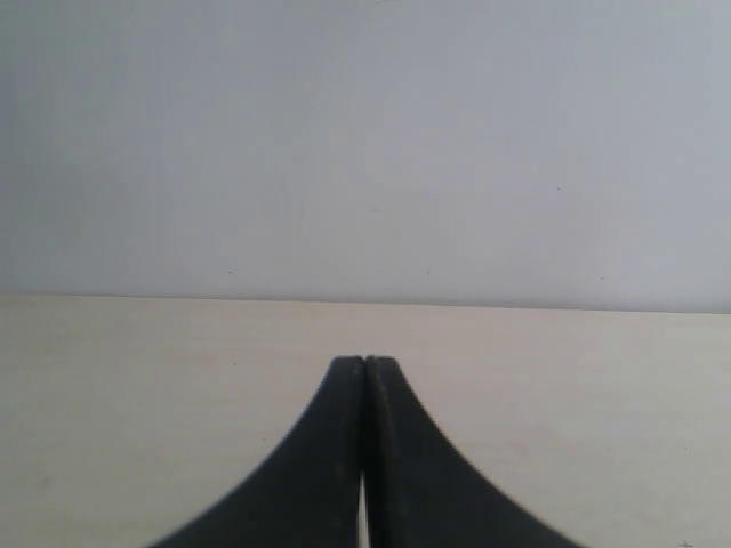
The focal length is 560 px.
Is point [552, 478] farther from the camera than point [568, 348], or is it the other way around?

point [568, 348]

Point [207, 174] is how far from the camera?

63.4 centimetres

Nearer to camera: point [173, 377], or point [442, 295]?

point [173, 377]

camera to point [631, 290] distance pls

79.8 centimetres

Based on this photo, what's the distance between point [568, 348] and point [97, 30]?

61.3 centimetres

Say the depth of point [97, 30].

56.0 centimetres

Measure how far point [207, 174] and point [173, 377] are from each other.

23.0 centimetres

Measure the straight-line distance from point [552, 478] to point [442, 295].

32.4 centimetres

